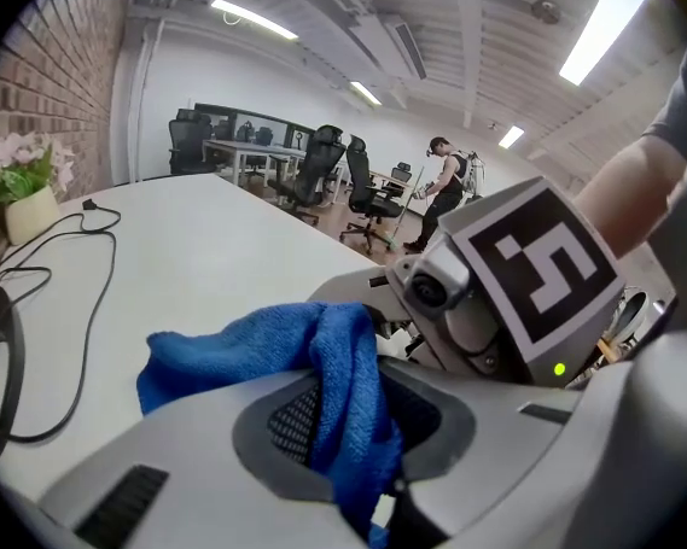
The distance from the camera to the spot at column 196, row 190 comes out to 0.37 meters.
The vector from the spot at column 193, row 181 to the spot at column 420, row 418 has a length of 0.67 meters.
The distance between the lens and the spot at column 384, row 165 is 4.18 meters.
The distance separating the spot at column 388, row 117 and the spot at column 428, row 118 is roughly 1.02 meters.
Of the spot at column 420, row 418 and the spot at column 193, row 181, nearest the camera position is the spot at column 420, row 418.
